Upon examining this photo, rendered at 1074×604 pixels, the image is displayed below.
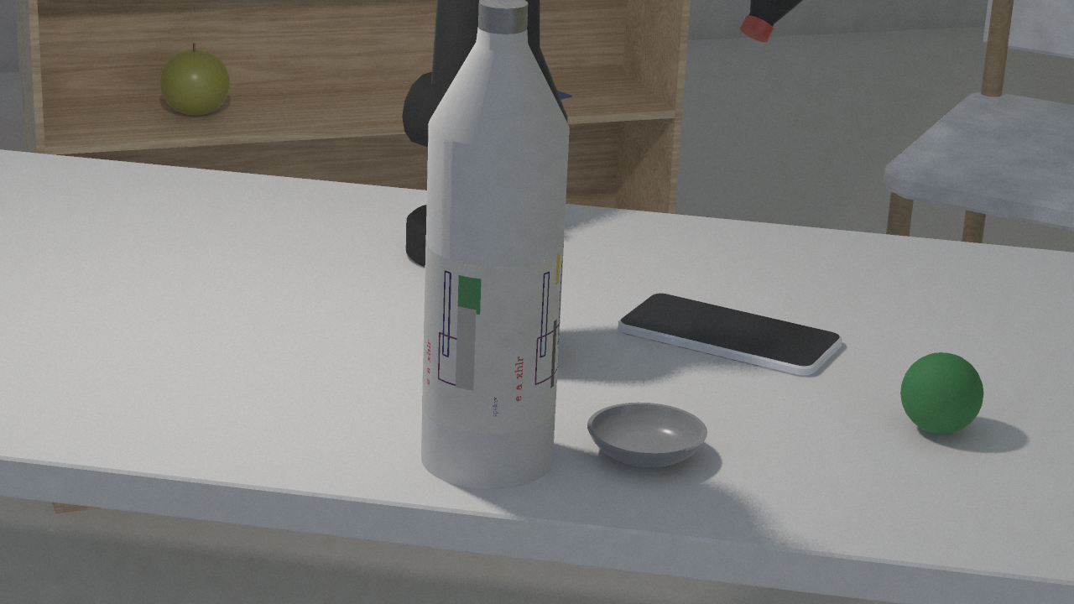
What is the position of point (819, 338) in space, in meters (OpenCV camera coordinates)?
(0.214, 0.028, 1.572)

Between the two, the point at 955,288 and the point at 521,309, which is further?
the point at 955,288

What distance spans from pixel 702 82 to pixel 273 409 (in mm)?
3081

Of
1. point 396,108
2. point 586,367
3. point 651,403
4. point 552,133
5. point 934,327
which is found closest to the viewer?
point 552,133

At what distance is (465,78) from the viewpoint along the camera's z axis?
4.151ft

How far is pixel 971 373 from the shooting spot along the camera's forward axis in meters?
1.421

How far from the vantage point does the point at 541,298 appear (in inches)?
51.28

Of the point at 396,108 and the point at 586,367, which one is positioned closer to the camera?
the point at 586,367

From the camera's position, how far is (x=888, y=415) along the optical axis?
1.469 metres

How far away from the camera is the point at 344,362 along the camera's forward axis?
4.967 ft

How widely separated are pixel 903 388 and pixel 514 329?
0.995ft

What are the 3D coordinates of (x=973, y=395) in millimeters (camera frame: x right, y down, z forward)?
(299, 64, 1417)

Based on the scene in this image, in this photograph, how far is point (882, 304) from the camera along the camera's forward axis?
5.452 ft

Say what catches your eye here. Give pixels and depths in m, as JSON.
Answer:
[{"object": "bowl", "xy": [647, 434], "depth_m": 1.415}, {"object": "phone", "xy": [731, 334], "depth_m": 1.572}]

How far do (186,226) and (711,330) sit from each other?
1.560ft

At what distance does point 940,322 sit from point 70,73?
1309 mm

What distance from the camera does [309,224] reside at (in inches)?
69.98

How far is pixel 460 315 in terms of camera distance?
51.11 inches
